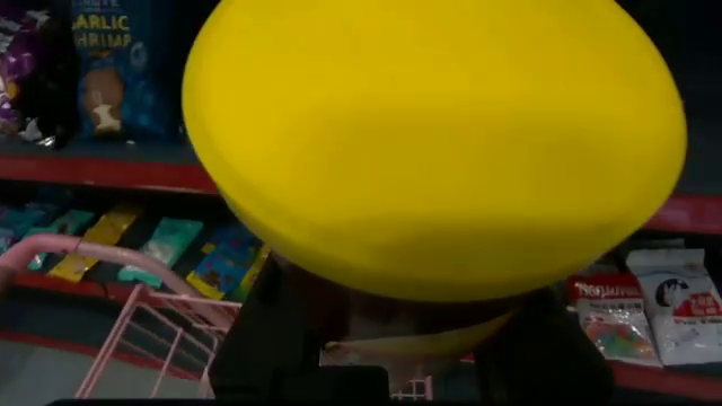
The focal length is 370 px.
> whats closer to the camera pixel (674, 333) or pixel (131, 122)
Pixel (131, 122), it seems.
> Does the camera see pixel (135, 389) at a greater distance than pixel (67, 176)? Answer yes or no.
Yes.
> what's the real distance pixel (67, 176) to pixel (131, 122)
About 6.0in apart.
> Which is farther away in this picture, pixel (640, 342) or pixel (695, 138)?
Pixel (640, 342) is the farther one.
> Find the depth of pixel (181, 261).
Its depth is about 35.0in.
